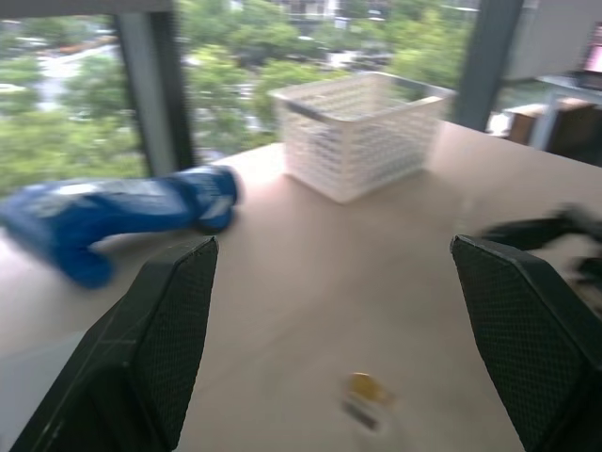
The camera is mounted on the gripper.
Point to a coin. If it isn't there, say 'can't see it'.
(x=364, y=386)
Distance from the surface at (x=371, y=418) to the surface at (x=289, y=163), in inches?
About 17.0 in
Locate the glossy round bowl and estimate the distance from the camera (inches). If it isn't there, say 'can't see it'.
can't see it
